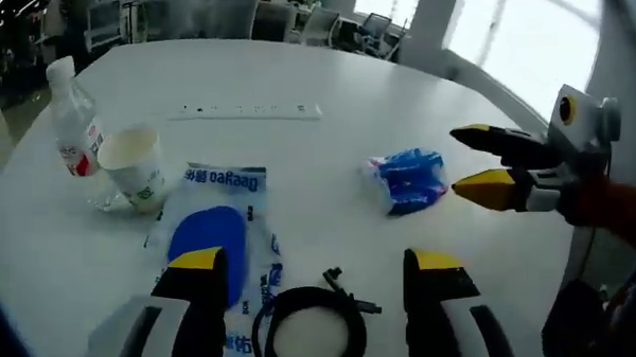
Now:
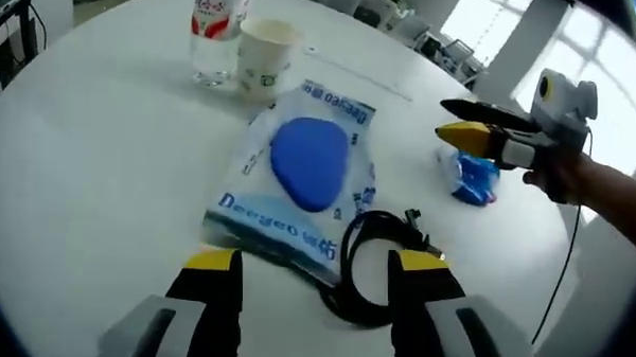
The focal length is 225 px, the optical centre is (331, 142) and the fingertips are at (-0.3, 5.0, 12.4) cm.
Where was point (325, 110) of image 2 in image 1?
[213, 194]
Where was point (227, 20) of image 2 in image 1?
[85, 157]
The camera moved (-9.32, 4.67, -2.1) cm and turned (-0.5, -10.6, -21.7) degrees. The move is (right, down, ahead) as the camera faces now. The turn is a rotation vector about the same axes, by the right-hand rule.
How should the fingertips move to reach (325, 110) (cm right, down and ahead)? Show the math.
Same point in image 1: (213, 194)
Lens distortion: too large to triangulate
Estimated depth ~ 25.9 cm
Right of the camera = (x - centre x) * depth / focal length = (325 - 331) * 25.9 / 225 = -0.7 cm
Down from the camera = (y - centre y) * depth / focal length = (110 - 142) * 25.9 / 225 = -3.7 cm
Offset = (right, down, depth) - fingertips = (-0.7, -3.7, 25.9) - (-0.3, 5.0, 12.4) = (-0.4, -8.7, 13.5) cm
Between the fingers? no
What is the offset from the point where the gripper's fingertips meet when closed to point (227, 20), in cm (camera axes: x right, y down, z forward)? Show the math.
Same point in image 1: (85, 157)
Lens distortion: too large to triangulate
Estimated depth ~ 18.4 cm
Right of the camera ~ -10.4 cm
Down from the camera ~ -12.2 cm
Offset = (right, down, depth) - fingertips = (-10.4, -12.2, 18.4) - (-0.3, 5.0, 12.4) = (-10.1, -17.2, 6.0) cm
Between the fingers? no
